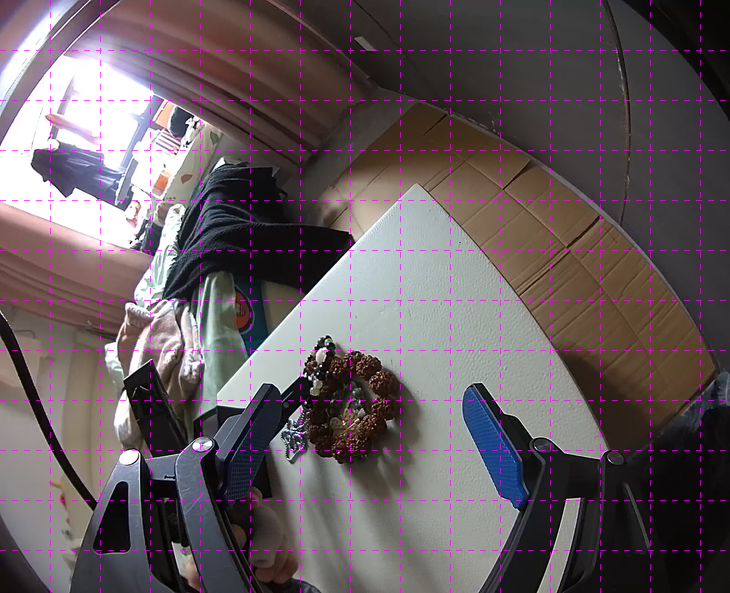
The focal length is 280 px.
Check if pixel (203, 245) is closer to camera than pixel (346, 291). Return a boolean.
false
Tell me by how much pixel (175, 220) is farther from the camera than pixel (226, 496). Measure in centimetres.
104.3cm
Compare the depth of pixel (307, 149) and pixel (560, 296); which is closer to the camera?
pixel (560, 296)
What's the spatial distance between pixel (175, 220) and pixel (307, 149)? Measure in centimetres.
78.3cm
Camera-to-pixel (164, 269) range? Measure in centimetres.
93.7cm
